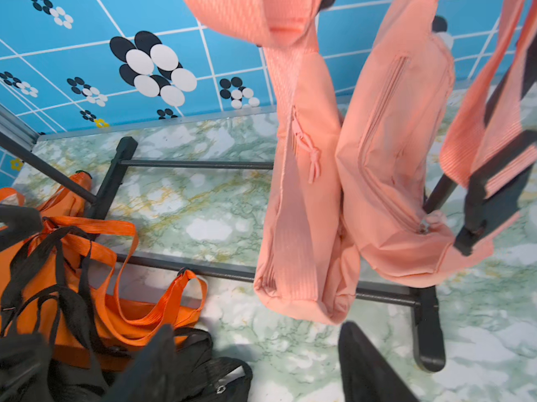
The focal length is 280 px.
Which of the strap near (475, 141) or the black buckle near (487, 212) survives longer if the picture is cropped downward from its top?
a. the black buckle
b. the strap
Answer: a. the black buckle
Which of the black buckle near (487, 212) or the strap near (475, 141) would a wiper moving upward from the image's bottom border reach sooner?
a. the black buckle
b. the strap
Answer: a. the black buckle
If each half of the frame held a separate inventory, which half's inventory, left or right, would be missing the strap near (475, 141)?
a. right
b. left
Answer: b. left
